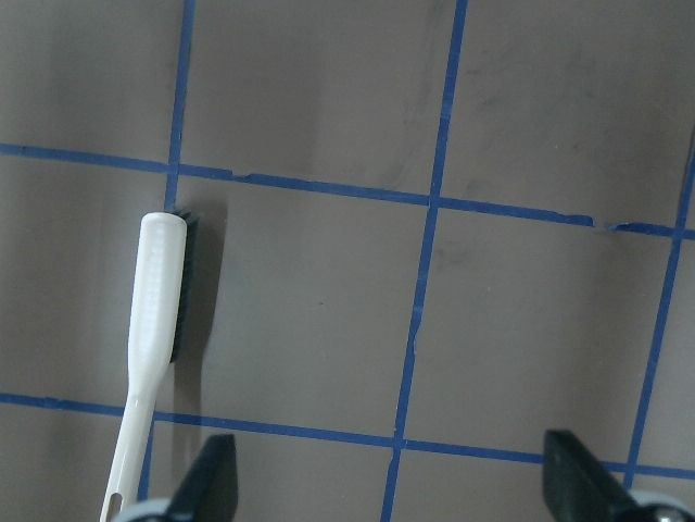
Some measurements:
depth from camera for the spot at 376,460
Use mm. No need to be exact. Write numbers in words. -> four hundred ninety-six millimetres
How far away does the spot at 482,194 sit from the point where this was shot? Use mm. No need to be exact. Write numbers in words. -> four hundred eighty-two millimetres
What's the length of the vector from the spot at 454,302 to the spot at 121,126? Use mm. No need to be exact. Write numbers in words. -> three hundred fifty-six millimetres
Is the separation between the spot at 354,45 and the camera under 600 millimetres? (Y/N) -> Y
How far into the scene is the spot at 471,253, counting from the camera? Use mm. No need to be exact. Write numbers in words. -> four hundred eighty-six millimetres
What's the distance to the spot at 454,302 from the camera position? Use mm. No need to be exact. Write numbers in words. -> four hundred eighty-eight millimetres
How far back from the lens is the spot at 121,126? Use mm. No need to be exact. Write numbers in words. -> four hundred sixty-seven millimetres
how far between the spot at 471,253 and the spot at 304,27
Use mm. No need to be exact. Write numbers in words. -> two hundred sixty-five millimetres
